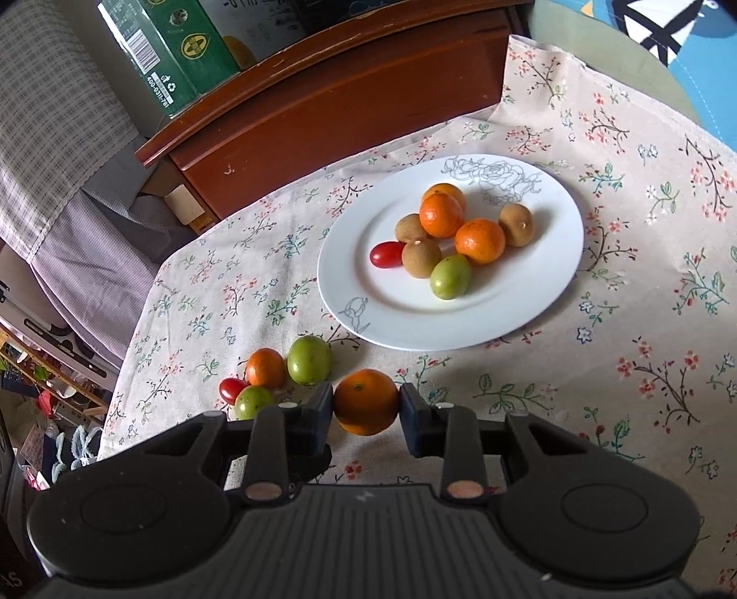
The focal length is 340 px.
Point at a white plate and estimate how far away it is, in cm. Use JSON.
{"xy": [390, 308], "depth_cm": 22.8}
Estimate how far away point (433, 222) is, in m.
0.223
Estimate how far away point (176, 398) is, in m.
0.282
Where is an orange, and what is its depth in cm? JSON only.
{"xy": [367, 398], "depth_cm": 13.1}
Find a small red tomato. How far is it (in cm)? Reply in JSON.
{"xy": [387, 254], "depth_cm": 24.7}
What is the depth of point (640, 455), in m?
0.115
